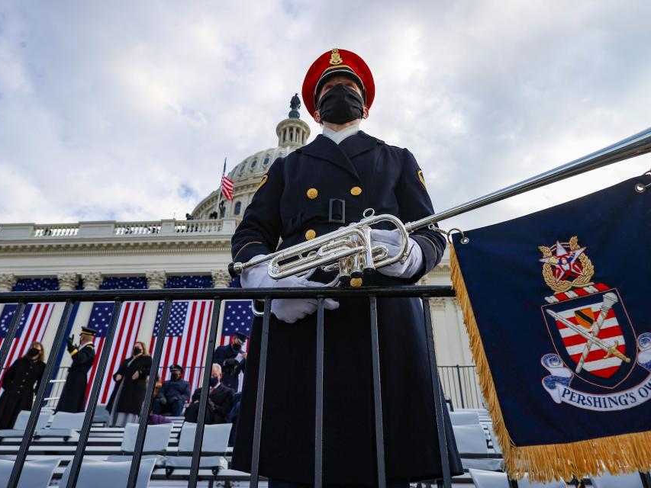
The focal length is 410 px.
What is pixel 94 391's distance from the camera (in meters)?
1.79

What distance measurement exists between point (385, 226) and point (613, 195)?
908 mm

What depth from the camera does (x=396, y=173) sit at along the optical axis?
2.12 m

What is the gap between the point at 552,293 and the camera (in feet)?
5.11

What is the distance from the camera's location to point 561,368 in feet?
4.75

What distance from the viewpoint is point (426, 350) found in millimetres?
1775

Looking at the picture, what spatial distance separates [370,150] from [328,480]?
1.52 meters

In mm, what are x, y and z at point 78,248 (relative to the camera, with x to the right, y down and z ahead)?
(-13201, 219, 22406)

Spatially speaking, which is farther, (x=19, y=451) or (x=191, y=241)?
(x=191, y=241)

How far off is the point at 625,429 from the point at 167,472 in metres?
5.59

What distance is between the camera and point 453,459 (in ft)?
5.14

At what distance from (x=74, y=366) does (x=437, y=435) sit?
10.3m

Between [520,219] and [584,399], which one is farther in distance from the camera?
[520,219]

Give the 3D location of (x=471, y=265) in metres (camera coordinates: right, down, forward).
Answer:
(0.62, 0.09, 1.75)

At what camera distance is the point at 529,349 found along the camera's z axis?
5.02 ft

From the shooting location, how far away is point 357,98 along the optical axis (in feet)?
7.58

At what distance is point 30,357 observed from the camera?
910 cm

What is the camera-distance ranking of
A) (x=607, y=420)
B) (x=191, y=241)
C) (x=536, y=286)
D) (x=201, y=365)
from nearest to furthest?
(x=607, y=420) → (x=536, y=286) → (x=201, y=365) → (x=191, y=241)

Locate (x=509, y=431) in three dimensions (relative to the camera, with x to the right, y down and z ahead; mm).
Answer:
(665, 679, 1480)

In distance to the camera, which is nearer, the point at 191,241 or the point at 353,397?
the point at 353,397

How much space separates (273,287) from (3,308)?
23831mm

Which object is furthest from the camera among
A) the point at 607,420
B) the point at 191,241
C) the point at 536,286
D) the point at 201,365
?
the point at 191,241

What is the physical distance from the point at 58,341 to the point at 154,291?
488 mm
